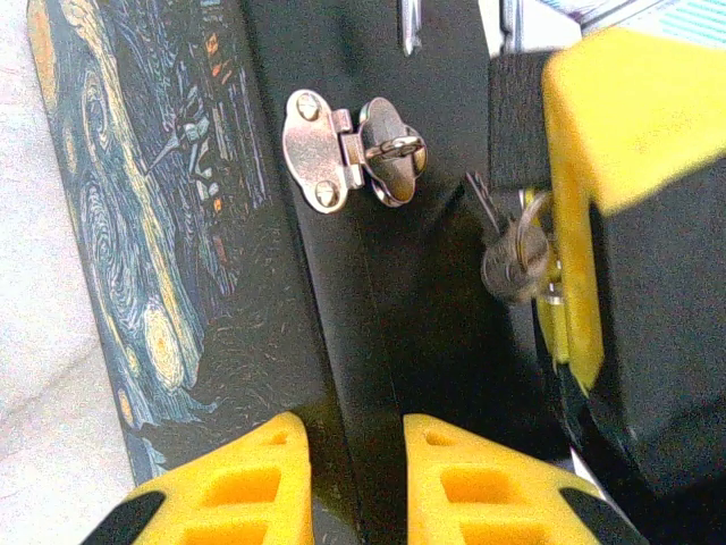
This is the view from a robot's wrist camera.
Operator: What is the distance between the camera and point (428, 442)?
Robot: Approximately 7.9 cm.
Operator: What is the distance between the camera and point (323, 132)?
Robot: Approximately 8.1 cm.
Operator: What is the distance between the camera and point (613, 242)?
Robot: Approximately 6.2 cm.
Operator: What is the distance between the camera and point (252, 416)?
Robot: Approximately 10.1 cm.
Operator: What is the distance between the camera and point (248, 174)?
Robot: Approximately 8.4 cm.
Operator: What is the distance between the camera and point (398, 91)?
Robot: Approximately 10.4 cm.
